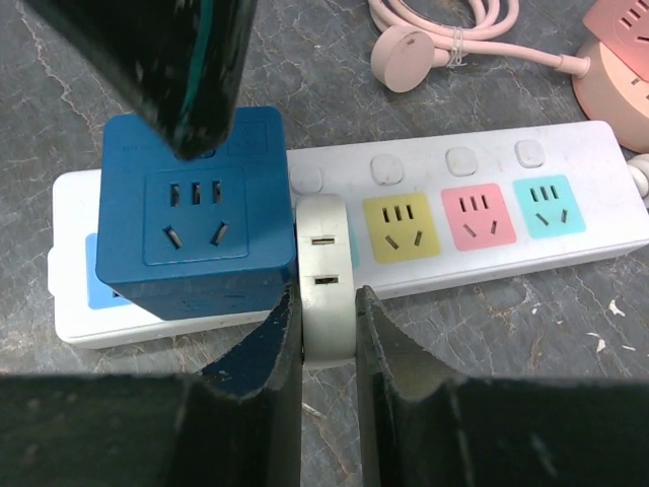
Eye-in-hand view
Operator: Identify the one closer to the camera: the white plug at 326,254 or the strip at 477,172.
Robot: white plug
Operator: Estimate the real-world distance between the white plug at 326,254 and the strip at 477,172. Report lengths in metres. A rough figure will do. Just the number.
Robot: 0.13
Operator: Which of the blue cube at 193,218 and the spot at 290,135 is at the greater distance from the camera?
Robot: spot at 290,135
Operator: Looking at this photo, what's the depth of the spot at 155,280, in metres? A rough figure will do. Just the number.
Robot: 0.13
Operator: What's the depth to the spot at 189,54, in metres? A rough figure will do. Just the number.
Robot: 0.08
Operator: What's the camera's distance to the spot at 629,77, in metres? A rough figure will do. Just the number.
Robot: 0.27
